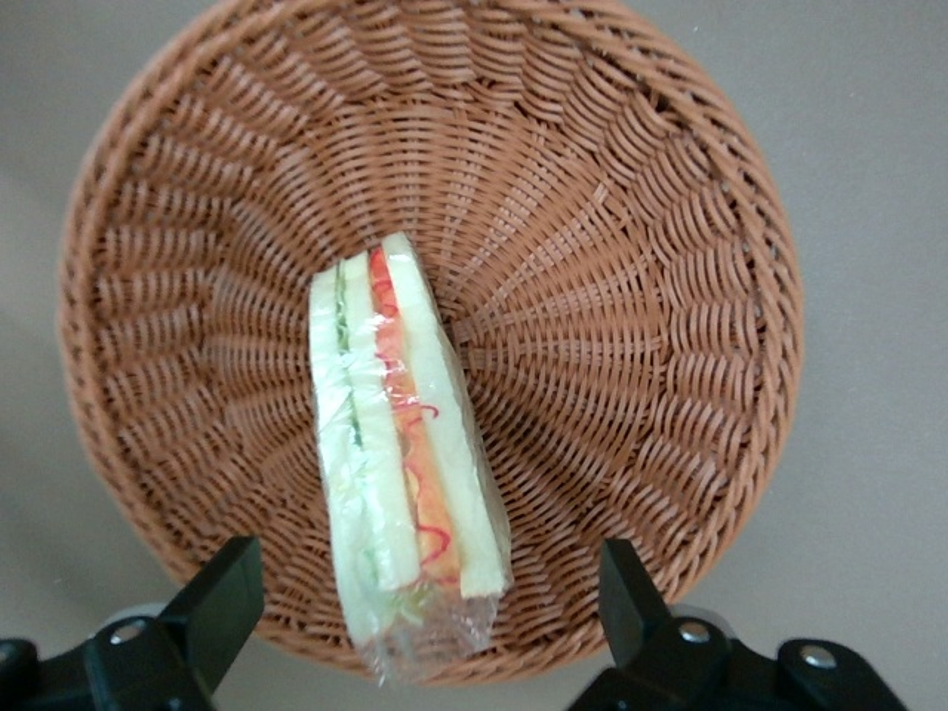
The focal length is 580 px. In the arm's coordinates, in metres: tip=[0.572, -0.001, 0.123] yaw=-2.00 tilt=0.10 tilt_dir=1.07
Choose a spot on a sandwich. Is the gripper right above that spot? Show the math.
Sandwich: at (399, 467)
Where the gripper would land: (440, 532)
Error right in the picture ≈ -0.015 m
Error up in the picture ≈ 0.016 m
Picture right, in the arm's axes = (cos(yaw), sin(yaw)) = (cos(-2.00), sin(-2.00)) = (-0.416, -0.909)
Picture up, in the arm's axes = (-sin(yaw), cos(yaw)) = (0.909, -0.416)
Move = error right × picture right + error up × picture up = -0.015 × (-0.416, -0.909) + 0.016 × (0.909, -0.416) = (0.021, 0.007) m
New position = tip + move = (0.572, -0.001) + (0.021, 0.007) = (0.593, 0.006) m
Length of the move = √(0.021² + 0.007²) = 0.022 m
Lined up (within 0.02 m)? 0.022 ≥ 0.02, so no
